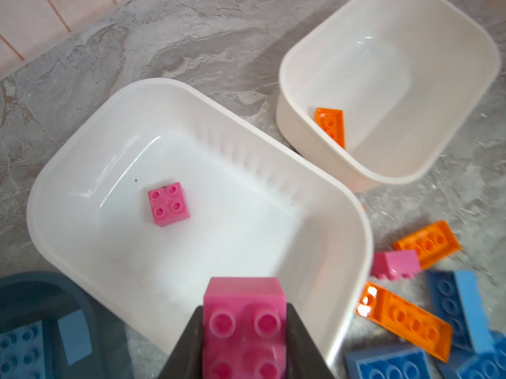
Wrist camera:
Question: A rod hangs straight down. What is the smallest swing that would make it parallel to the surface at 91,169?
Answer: 9 degrees

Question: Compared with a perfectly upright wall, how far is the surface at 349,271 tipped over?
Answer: 18 degrees

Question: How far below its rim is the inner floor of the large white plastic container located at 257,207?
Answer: 0.06 metres

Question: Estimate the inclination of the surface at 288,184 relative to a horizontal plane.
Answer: 83 degrees

